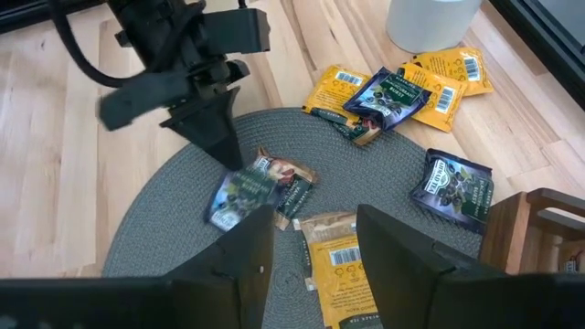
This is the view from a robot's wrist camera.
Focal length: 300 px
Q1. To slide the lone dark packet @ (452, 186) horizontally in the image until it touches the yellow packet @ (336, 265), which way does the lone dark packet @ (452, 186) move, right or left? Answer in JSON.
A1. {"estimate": "left"}

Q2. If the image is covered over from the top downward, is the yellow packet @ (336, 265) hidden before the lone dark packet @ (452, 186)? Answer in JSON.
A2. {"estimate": "no"}

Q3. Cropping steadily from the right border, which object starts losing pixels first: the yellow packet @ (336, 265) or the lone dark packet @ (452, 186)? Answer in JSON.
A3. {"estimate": "the lone dark packet"}

